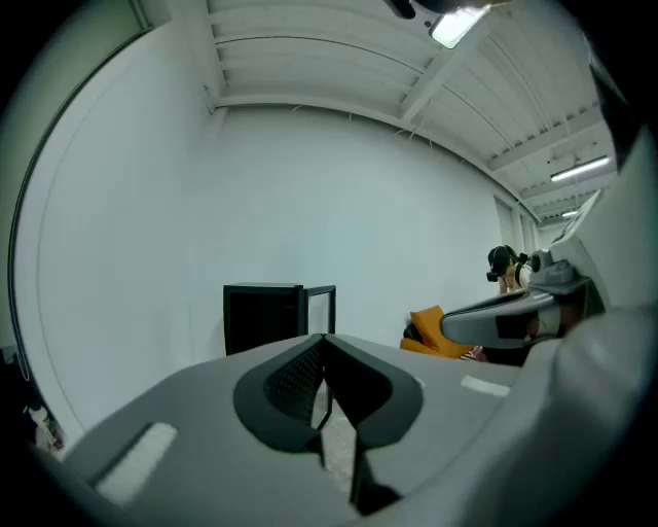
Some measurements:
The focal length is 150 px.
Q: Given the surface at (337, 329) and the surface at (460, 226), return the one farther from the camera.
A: the surface at (460, 226)
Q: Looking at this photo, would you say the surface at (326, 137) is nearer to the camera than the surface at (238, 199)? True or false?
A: false
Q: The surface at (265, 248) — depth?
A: 1072mm
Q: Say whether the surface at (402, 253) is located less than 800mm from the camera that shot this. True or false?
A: false
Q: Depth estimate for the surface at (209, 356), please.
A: 887mm
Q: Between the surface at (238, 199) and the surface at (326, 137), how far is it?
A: 1012mm
